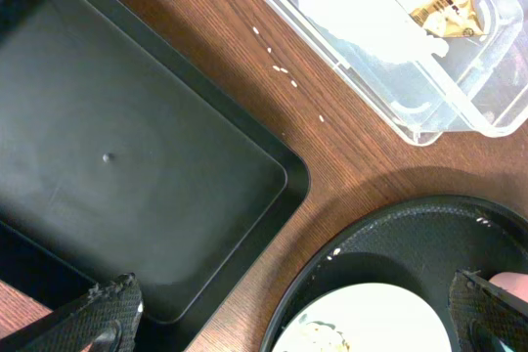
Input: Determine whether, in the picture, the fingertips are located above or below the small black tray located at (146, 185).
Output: below
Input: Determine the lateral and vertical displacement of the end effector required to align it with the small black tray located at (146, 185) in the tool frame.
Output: 12.2 centimetres left / 4.6 centimetres down
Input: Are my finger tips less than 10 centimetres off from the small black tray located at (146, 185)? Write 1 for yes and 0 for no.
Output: 0
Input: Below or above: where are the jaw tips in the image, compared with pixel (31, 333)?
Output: above
